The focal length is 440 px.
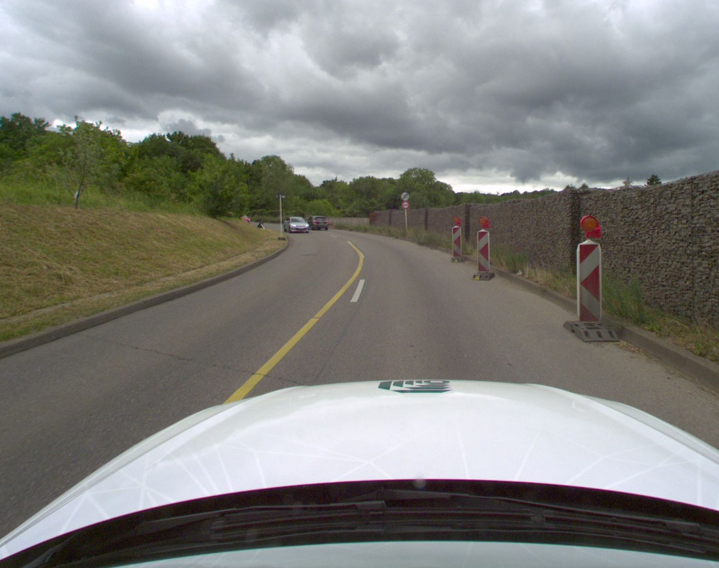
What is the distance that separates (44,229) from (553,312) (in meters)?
11.4

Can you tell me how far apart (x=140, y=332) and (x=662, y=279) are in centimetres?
752

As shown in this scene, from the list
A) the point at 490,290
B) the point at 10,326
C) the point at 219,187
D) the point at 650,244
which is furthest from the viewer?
the point at 219,187

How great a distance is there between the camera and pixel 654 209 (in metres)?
6.09

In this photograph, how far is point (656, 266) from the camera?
610 centimetres

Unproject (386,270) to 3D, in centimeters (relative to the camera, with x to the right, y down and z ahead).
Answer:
(86, -40, 1287)

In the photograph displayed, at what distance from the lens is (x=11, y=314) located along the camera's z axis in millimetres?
7519

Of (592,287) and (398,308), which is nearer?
(592,287)

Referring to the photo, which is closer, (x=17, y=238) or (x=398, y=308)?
(x=398, y=308)

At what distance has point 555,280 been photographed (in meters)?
8.78

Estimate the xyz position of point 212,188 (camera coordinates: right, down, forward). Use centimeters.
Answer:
(-807, -533, 2494)

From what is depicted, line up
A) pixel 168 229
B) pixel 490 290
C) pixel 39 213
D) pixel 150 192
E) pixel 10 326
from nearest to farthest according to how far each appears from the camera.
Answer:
pixel 10 326 < pixel 490 290 < pixel 39 213 < pixel 168 229 < pixel 150 192

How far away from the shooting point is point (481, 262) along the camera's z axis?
10976mm

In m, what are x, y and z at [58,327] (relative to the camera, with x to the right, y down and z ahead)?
(-3.97, 0.51, 6.51)

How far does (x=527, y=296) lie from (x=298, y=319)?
4.31 meters

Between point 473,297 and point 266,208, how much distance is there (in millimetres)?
75019

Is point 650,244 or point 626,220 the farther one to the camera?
point 626,220

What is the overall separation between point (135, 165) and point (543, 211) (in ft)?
54.5

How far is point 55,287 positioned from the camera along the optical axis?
8.93 m

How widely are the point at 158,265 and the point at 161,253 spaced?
118 centimetres

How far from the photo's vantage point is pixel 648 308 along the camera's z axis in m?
6.02

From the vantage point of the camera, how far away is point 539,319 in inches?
253

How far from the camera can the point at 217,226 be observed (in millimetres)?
21874
